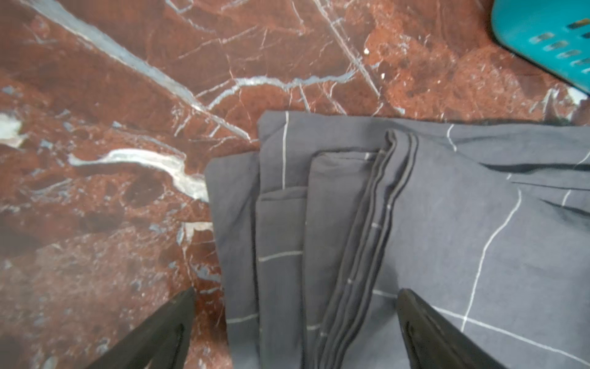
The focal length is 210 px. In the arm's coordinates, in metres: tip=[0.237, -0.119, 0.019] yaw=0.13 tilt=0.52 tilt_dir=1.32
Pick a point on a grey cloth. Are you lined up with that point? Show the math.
Grey cloth: at (445, 210)
Going straight down, the gripper lands at: (291, 293)
Offset right in the picture ~ 0.075 m
Offset up in the picture ~ 0.038 m
Picture right, in the arm's axes = (cos(yaw), sin(yaw)) = (cos(0.13), sin(0.13)) = (0.992, 0.130)
Picture up, in the arm's axes = (-sin(yaw), cos(yaw)) = (-0.130, 0.992)
Move = offset right * picture right + offset up * picture up = 0.075 * (0.992, 0.130) + 0.038 * (-0.130, 0.992) = (0.069, 0.047) m
Goal = tip + move = (0.237, -0.119) + (0.069, 0.047) = (0.306, -0.072) m
Length of the move = sqrt(0.069**2 + 0.047**2) = 0.083 m
Lined up (within 0.02 m)? 0.083 >= 0.02, so no
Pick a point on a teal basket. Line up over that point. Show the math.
Teal basket: at (525, 25)
Going straight down, the gripper lands at: (291, 293)
Offset right in the picture ~ 0.127 m
Offset up in the picture ~ 0.131 m
Picture right, in the arm's axes = (cos(yaw), sin(yaw)) = (cos(0.13), sin(0.13)) = (0.992, 0.130)
Picture up, in the arm's axes = (-sin(yaw), cos(yaw)) = (-0.130, 0.992)
Move = offset right * picture right + offset up * picture up = 0.127 * (0.992, 0.130) + 0.131 * (-0.130, 0.992) = (0.109, 0.146) m
Goal = tip + move = (0.237, -0.119) + (0.109, 0.146) = (0.346, 0.027) m
Length of the move = sqrt(0.109**2 + 0.146**2) = 0.182 m
Lined up before the move (within 0.02 m)? 0.182 >= 0.02, so no
